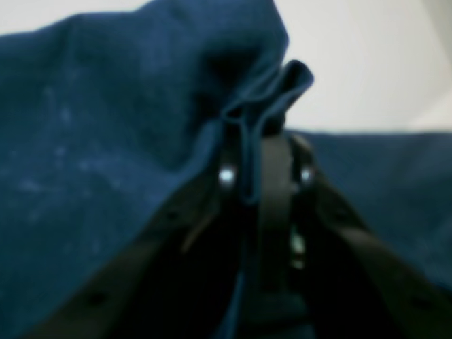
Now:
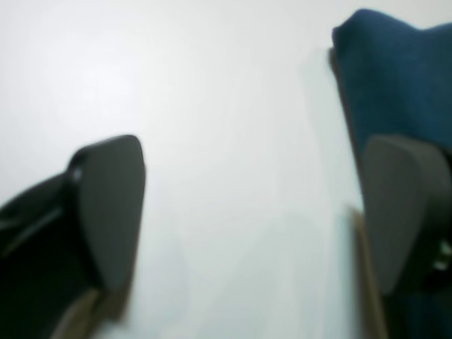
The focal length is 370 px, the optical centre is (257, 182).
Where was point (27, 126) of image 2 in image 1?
out of view
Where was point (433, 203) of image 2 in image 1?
moved
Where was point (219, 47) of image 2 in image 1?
out of view
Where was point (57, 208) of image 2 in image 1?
on the gripper
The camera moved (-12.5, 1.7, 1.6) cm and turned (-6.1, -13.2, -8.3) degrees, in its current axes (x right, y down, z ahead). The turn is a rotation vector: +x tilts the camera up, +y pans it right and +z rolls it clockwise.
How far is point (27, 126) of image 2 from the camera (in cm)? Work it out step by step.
In image 1: out of view, so can't triangulate
Depth ≈ 11.8 cm
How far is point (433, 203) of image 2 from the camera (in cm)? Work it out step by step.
In image 1: it moved, so can't triangulate
Depth ≈ 6.8 cm
